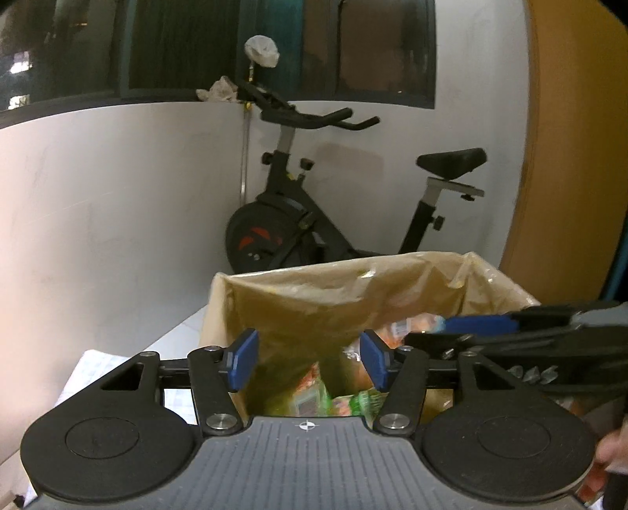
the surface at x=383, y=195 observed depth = 1199 millimeters.
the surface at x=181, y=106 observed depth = 978 millimeters.
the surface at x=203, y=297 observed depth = 1326 millimeters.
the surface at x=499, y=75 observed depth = 761 millimeters.
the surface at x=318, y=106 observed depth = 1200 millimeters.
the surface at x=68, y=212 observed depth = 664 millimeters.
